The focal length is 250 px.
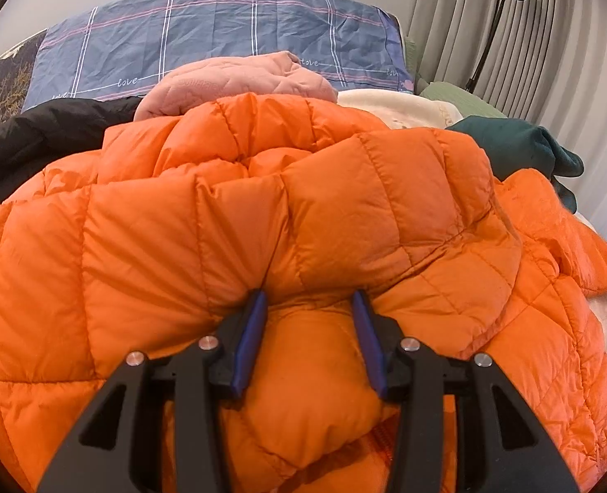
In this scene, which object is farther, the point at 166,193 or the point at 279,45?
the point at 279,45

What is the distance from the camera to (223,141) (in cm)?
13.1

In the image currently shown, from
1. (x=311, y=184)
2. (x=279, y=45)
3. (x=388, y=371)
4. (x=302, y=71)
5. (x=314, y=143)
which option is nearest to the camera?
(x=388, y=371)

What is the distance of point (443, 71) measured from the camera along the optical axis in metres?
0.922

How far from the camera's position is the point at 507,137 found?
0.287 m

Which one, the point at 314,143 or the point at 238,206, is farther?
the point at 314,143

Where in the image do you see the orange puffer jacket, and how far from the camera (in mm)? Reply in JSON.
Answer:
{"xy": [241, 234], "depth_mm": 106}

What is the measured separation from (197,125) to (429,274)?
0.153m

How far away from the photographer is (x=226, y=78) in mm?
181

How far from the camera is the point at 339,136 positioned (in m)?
0.155

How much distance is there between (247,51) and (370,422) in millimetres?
902

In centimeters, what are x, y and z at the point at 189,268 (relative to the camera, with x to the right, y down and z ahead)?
(-4.7, 1.0, 9.7)

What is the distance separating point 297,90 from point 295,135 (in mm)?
99

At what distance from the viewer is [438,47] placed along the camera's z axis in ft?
2.892

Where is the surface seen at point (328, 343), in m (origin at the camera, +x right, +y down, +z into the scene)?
(0.010, 0.040, 0.098)

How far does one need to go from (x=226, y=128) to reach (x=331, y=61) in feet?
2.776

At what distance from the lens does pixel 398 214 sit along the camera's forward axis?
12.1 centimetres

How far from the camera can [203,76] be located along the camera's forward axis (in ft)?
0.564
